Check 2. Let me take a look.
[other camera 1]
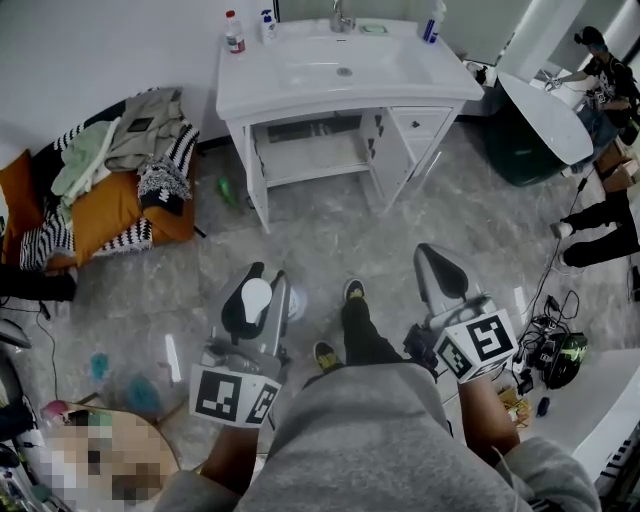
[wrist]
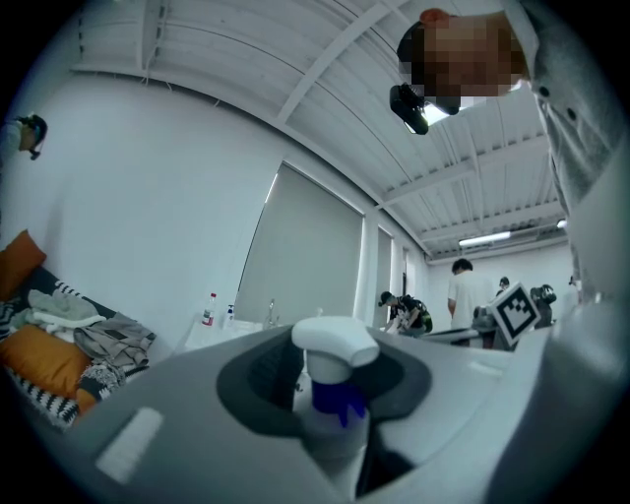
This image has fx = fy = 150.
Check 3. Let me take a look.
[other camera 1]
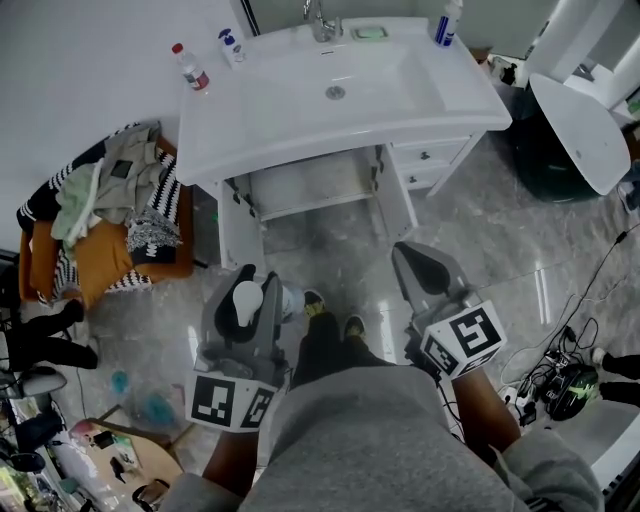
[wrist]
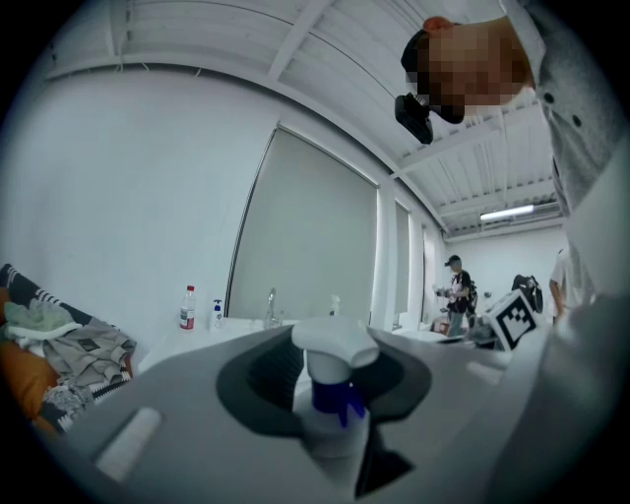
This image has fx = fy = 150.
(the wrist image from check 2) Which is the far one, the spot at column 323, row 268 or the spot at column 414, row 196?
The spot at column 414, row 196
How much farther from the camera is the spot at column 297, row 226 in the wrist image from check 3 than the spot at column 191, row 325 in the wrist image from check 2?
0.47 metres
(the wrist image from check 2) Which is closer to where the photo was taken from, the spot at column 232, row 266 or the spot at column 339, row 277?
The spot at column 232, row 266
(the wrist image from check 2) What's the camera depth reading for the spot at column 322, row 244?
1.77 metres
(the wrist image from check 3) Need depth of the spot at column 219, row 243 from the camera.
0.75 metres
